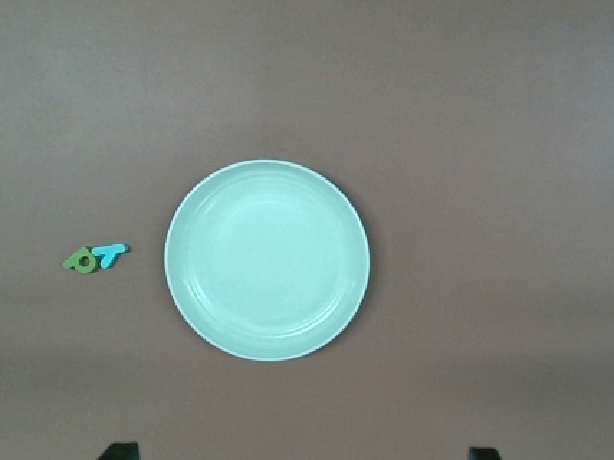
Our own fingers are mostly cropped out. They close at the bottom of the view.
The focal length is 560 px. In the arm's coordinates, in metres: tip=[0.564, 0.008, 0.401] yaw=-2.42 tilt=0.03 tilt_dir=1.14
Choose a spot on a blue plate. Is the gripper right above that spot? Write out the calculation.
Blue plate: at (266, 260)
Going straight down, the gripper lands at: (341, 266)
Error right in the image ≈ -0.075 m
Error up in the image ≈ 0.006 m
Image right, in the arm's axes = (cos(yaw), sin(yaw)) = (cos(-2.42), sin(-2.42)) = (-0.751, -0.661)
Image up, in the arm's axes = (-sin(yaw), cos(yaw)) = (0.661, -0.751)
Move = error right × image right + error up × image up = -0.075 × (-0.751, -0.661) + 0.006 × (0.661, -0.751) = (0.060, 0.045) m
Goal = tip + move = (0.564, 0.008) + (0.060, 0.045) = (0.624, 0.053) m
Length of the move = √(0.060² + 0.045²) = 0.075 m
Lined up (within 0.02 m)? 0.075 ≥ 0.02, so no
